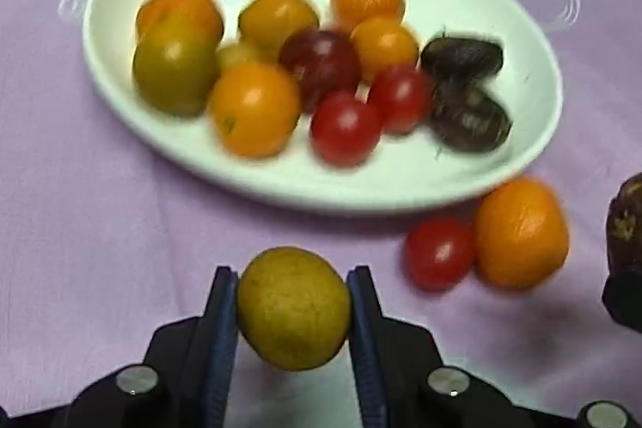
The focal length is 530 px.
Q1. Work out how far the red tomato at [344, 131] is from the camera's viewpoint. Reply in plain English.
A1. The red tomato at [344, 131] has a depth from the camera of 215 millimeters.

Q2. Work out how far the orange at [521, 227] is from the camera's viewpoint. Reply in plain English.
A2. The orange at [521, 227] has a depth from the camera of 184 millimeters.

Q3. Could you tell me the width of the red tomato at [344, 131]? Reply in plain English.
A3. The red tomato at [344, 131] is roughly 29 millimeters across.

